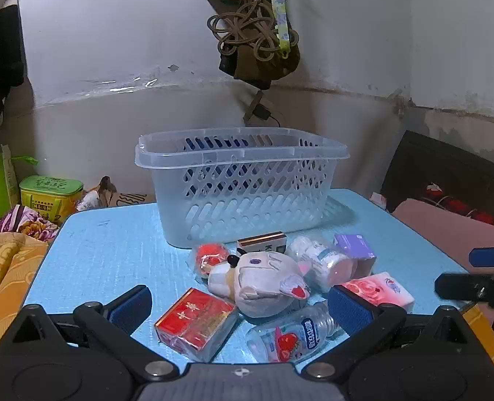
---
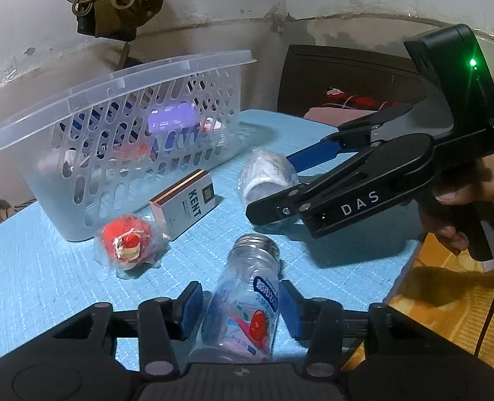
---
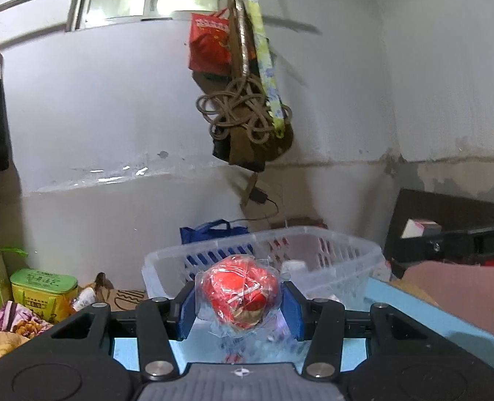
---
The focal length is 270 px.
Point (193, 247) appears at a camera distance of 38.4 centimeters.
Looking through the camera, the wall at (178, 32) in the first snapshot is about 90.9 centimeters away.
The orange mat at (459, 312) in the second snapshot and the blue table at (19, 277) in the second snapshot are 47.9 centimeters apart.
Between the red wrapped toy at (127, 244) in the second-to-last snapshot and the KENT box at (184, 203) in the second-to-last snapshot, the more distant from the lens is the KENT box.
